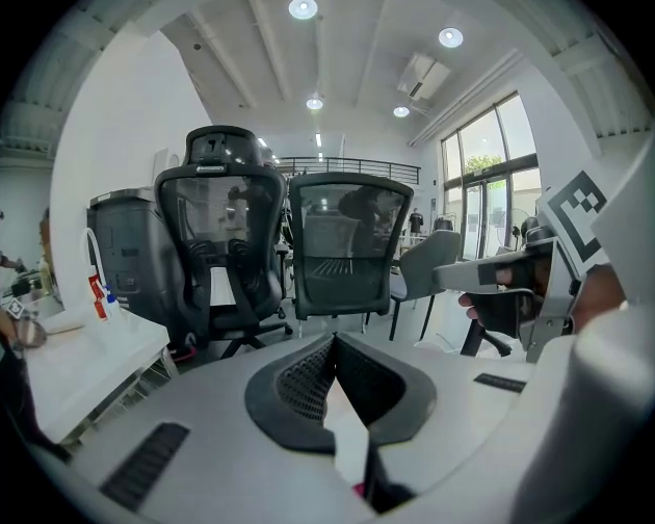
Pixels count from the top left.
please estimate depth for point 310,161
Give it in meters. Approx. 5.132 meters.
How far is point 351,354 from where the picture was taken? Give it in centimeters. Approx. 8.6 centimeters.
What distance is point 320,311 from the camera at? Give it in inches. Approx. 26.4 inches.
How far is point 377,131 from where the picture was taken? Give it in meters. Approx. 4.533 meters.
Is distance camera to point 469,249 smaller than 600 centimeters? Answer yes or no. Yes.
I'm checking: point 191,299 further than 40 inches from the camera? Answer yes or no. No.
